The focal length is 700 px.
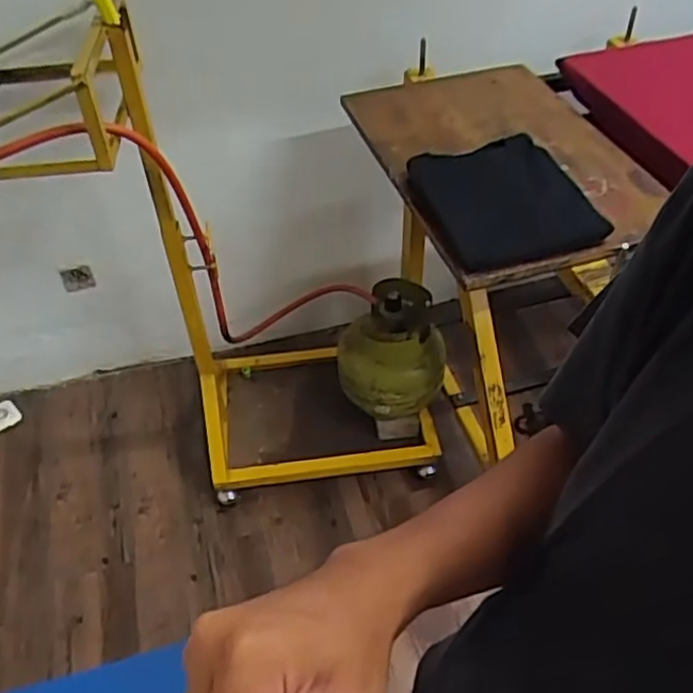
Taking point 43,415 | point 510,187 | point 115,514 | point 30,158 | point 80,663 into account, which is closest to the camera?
point 30,158

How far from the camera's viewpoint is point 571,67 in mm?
1609

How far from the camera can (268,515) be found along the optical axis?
171.5cm

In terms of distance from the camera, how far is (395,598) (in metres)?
0.31

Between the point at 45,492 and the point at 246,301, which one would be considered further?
the point at 246,301

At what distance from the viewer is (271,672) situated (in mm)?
247

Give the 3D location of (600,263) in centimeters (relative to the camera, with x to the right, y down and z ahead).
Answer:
(38.5, -12.5, 106.2)

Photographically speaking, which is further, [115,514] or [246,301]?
[246,301]

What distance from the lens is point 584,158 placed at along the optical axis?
130.2cm

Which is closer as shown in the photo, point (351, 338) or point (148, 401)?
point (351, 338)

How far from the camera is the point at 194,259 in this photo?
1.46 meters

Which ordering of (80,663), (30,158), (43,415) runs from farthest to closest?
(43,415) > (80,663) > (30,158)

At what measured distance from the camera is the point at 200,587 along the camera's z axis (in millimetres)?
1592

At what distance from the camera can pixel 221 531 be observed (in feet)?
5.51

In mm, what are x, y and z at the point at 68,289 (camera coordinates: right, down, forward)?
(-717, -147, 1809)

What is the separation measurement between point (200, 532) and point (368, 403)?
50.9 centimetres

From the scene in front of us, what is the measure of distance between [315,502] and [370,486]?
0.467 ft

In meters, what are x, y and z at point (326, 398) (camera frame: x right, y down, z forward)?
(-0.050, 0.130, 1.763)

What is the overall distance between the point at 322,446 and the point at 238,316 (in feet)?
1.67

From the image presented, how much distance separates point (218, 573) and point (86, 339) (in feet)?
2.54

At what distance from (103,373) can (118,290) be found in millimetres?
315

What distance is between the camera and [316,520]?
1734 mm

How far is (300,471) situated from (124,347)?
67.0 cm
